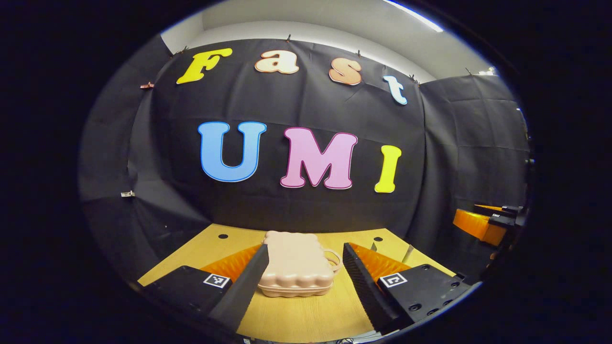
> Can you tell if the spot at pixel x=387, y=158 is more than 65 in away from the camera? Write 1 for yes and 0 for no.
0
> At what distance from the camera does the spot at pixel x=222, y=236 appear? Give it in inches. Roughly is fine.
27
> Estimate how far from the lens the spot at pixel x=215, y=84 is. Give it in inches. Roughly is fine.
23
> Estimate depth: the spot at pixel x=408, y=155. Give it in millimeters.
794
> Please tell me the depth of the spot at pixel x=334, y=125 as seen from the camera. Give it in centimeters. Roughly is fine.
72
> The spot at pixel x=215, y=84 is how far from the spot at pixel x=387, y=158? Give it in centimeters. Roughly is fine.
107
